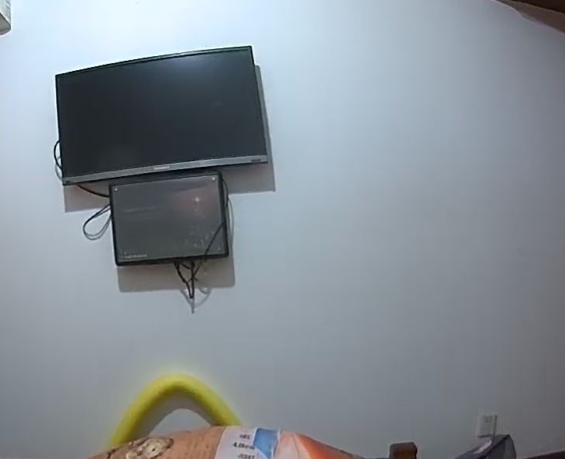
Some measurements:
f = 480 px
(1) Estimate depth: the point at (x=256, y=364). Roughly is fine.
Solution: Roughly 5 feet
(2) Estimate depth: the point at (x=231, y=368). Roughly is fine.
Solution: Roughly 5 feet
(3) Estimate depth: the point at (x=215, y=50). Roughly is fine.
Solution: Roughly 5 feet
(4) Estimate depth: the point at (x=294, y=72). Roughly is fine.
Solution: Roughly 6 feet
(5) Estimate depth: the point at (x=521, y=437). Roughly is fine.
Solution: Roughly 6 feet
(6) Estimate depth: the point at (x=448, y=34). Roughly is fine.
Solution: Roughly 6 feet
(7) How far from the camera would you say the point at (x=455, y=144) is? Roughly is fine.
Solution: Roughly 6 feet
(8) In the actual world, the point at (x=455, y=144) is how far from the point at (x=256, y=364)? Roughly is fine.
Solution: Roughly 4 feet
